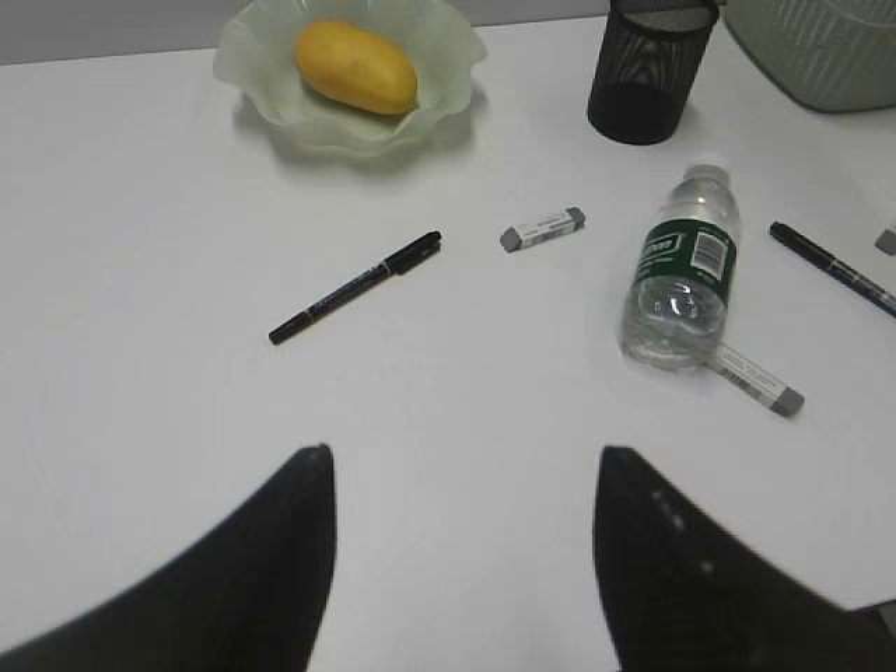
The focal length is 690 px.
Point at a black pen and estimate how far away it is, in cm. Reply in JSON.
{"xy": [396, 265], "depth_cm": 47.9}
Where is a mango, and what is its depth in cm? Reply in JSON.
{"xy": [353, 66], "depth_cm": 55.2}
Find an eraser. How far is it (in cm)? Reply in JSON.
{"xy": [564, 223], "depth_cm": 50.7}
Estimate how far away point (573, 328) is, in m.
0.458
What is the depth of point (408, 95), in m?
0.558
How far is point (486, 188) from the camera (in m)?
0.542
